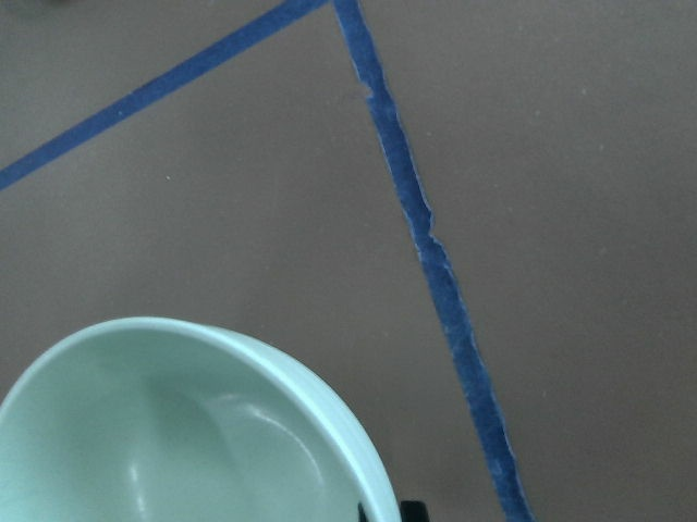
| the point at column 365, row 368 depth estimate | 18 centimeters. |
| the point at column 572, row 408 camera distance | 16 centimeters. |
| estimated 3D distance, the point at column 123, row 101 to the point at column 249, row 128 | 7 centimeters. |
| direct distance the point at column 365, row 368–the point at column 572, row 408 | 7 centimeters. |
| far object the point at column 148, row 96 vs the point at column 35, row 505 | The point at column 148, row 96. |
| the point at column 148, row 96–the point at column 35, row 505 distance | 17 centimeters. |
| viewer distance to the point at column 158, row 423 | 19 centimeters. |
